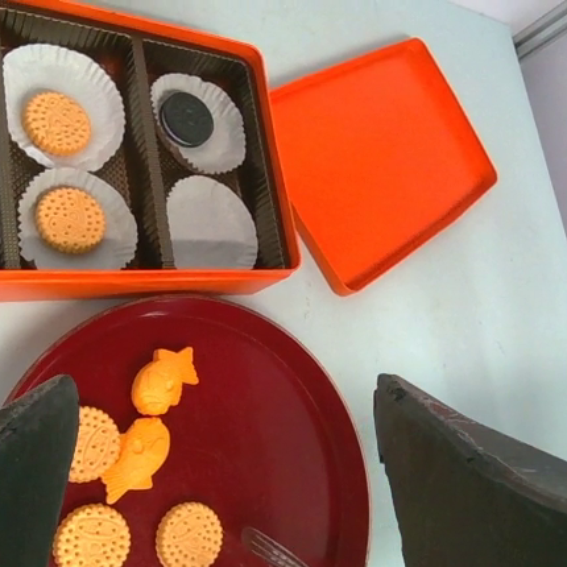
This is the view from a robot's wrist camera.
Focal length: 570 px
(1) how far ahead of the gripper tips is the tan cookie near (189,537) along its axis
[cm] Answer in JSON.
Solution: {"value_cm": 5.1}
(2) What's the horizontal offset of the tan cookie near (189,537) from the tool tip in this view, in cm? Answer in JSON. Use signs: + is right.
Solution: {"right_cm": -2.7}
